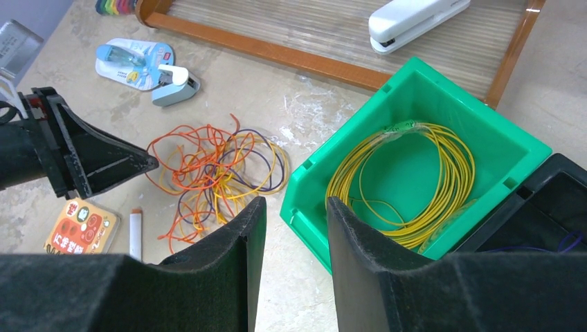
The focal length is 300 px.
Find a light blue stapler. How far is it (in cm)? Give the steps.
Pixel: (178, 88)
Endpoints: (173, 103), (179, 67)
Span in the image = sqrt((179 - 173)**2 + (103 - 67)**2) = 36 px
Physical span ~ 4.8 cm
Distance from the camera = focal length * physical span / span in the image = 300 * 4.8 / 36 = 40.0 cm
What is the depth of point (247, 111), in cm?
37.8
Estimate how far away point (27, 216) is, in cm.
46.1
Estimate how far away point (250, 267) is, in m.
0.10
